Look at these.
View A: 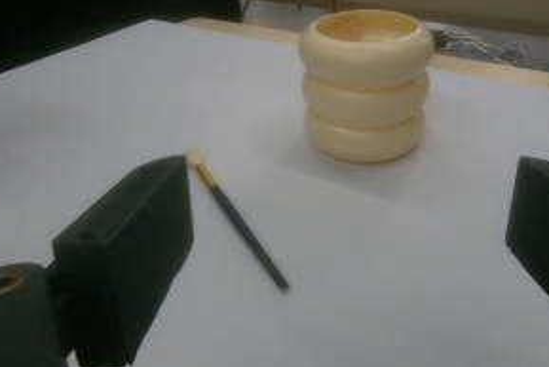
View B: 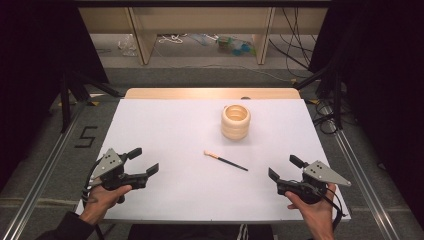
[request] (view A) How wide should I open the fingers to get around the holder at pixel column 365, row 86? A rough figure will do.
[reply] I'd put it at 95 millimeters.
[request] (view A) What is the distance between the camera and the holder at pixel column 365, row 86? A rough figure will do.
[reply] Roughly 291 millimeters from the viewpoint.
